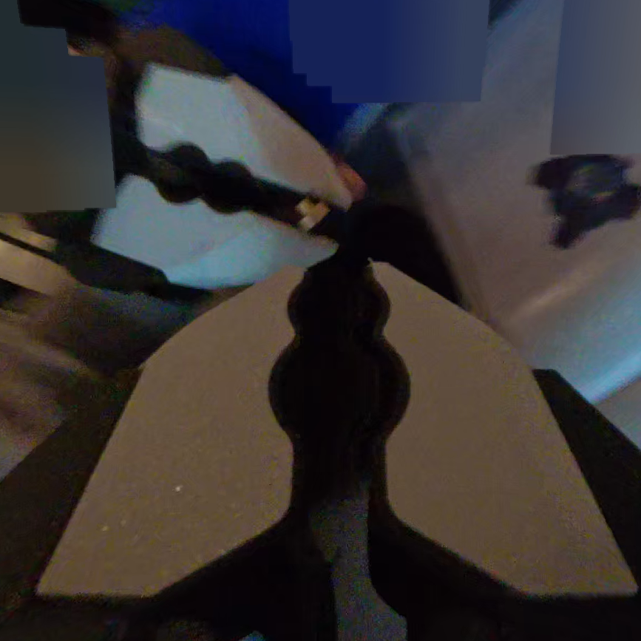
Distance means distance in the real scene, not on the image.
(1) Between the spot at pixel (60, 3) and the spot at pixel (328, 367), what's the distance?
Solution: Approximately 0.759 metres.
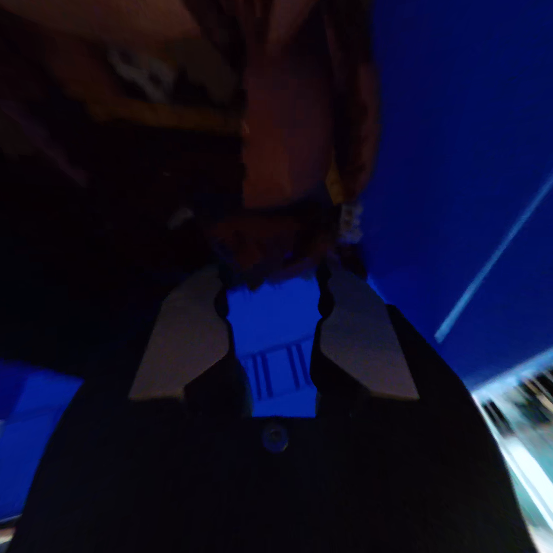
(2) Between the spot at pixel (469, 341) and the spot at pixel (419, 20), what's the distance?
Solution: Approximately 0.102 metres.
